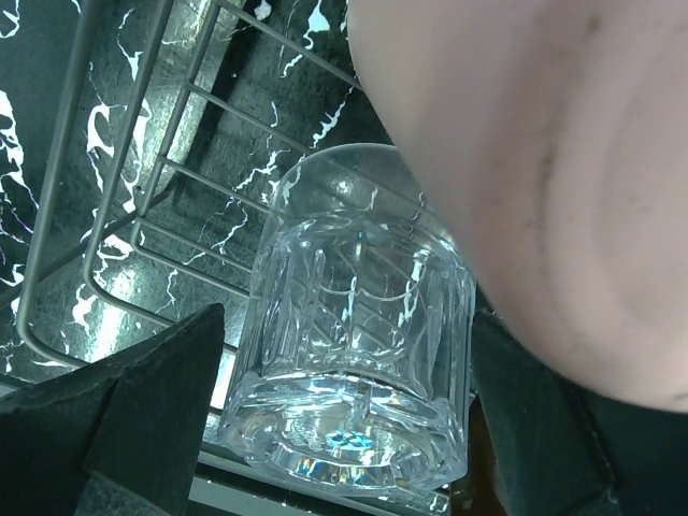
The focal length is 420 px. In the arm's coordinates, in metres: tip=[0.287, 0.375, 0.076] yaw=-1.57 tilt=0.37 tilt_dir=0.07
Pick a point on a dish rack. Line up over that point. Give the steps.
Dish rack: at (29, 285)
Spot straight below the gripper: (348, 237)
Error right in the picture ≈ -0.103 m
Error up in the picture ≈ 0.017 m (measured parallel to the ground, though from here the point appears below the landing spot)
Picture right, in the arm's axes = (cos(yaw), sin(yaw)) = (cos(-1.57), sin(-1.57)) = (0.001, -1.000)
Picture up, in the arm's axes = (-sin(yaw), cos(yaw)) = (1.000, 0.001)
Move = error right · picture right + error up · picture up = -0.103 · (0.001, -1.000) + 0.017 · (1.000, 0.001) = (0.017, 0.103) m
Target = tip + move = (0.287, 0.375) + (0.017, 0.103) = (0.304, 0.478) m
Distance to move = √(0.017² + 0.103²) = 0.104 m
Lined up before the move (within 0.02 m)? 0.104 ≥ 0.02, so no
